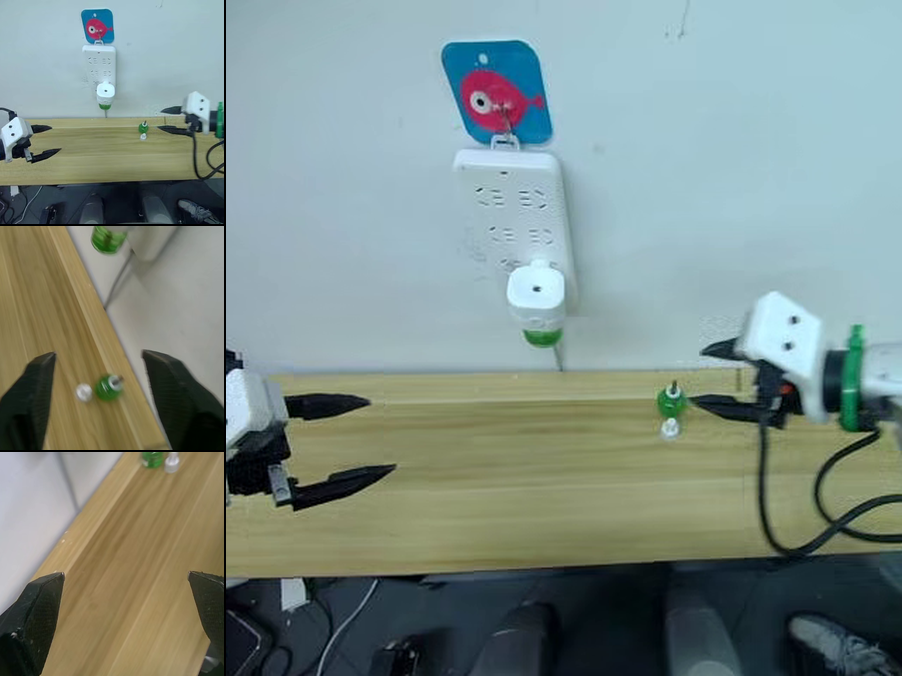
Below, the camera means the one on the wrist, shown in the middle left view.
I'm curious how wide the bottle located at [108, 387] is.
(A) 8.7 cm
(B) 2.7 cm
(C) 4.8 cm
(C)
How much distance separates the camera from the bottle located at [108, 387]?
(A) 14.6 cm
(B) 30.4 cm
(B)
